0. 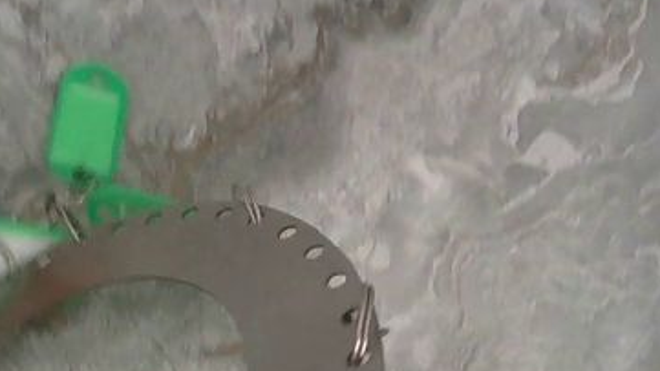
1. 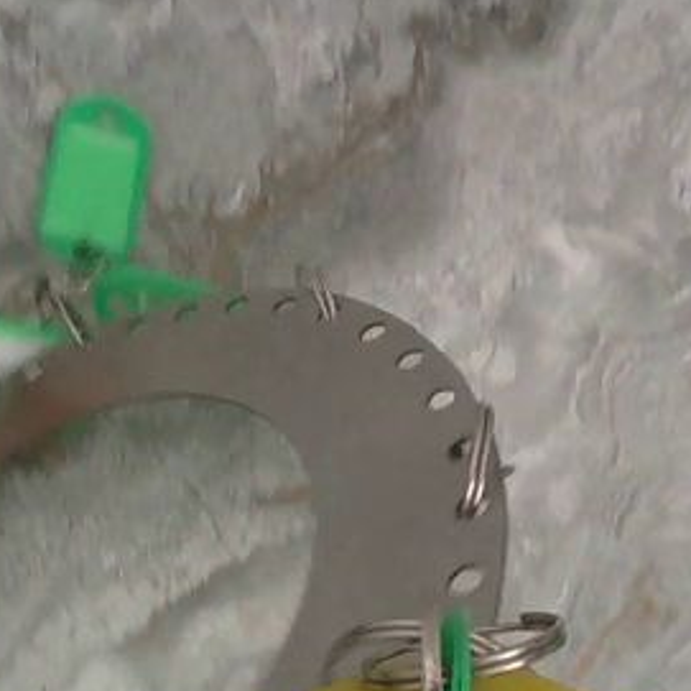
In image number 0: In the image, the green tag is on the left.
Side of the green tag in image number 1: left.
